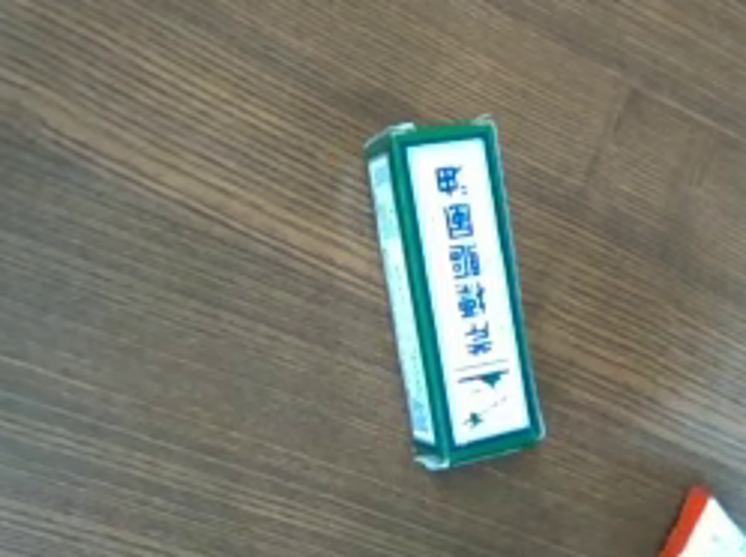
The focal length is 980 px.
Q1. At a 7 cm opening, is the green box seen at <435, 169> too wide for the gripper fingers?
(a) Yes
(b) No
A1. (b)

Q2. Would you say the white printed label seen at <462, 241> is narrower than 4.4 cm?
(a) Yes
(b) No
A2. (a)

